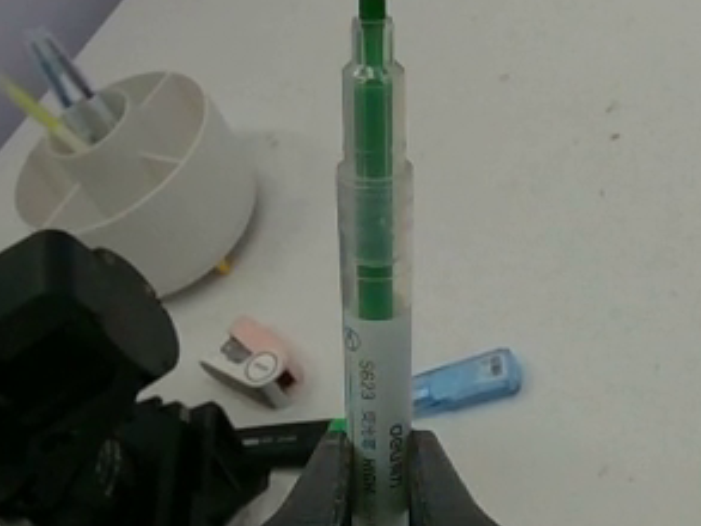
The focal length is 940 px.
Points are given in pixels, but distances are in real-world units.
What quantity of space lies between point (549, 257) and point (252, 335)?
0.606 feet

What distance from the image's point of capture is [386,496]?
0.14m

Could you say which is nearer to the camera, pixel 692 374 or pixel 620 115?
pixel 692 374

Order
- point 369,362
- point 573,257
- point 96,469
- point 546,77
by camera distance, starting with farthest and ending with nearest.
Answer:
point 546,77 > point 573,257 > point 96,469 > point 369,362

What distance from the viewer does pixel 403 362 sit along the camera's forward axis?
0.438ft

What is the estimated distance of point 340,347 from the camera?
57.5cm

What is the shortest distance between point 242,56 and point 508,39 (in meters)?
0.24

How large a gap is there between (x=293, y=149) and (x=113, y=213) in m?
0.15

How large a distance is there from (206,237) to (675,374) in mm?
308

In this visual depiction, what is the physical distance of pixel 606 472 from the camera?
1.491 ft

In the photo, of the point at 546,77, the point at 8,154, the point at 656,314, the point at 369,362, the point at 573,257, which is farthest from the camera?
the point at 8,154

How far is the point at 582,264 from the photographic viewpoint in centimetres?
54.1

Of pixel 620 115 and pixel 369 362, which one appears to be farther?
pixel 620 115

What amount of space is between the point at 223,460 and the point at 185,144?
271 millimetres

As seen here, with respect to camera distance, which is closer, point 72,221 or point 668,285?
point 668,285

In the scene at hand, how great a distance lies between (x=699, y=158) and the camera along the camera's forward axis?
1.824 feet

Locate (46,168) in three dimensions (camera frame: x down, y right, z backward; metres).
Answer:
(-0.065, -0.211, -0.667)

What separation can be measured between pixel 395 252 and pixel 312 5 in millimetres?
737

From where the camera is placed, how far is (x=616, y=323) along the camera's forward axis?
1.664ft

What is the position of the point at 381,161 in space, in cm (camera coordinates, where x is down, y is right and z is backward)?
(-1.3, 0.4, -12.1)

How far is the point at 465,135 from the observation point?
0.65m

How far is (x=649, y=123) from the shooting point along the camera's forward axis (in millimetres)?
590

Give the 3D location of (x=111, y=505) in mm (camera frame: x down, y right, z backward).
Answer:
(105, -103, -406)
